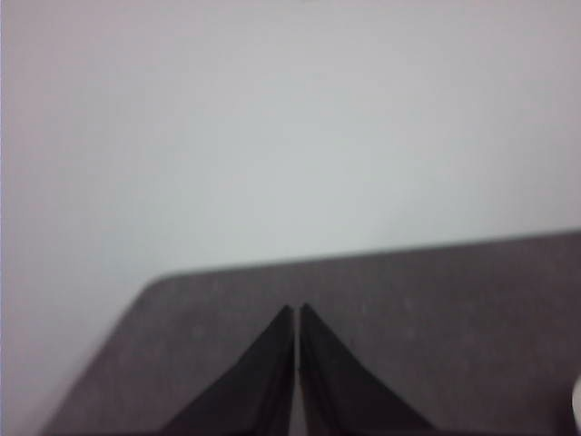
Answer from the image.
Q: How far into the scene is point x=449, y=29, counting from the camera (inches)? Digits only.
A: 25.7
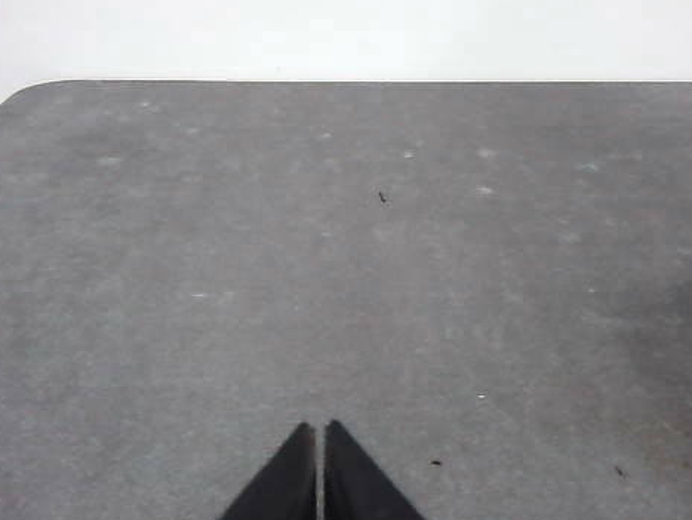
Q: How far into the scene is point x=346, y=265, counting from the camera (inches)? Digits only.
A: 15.6
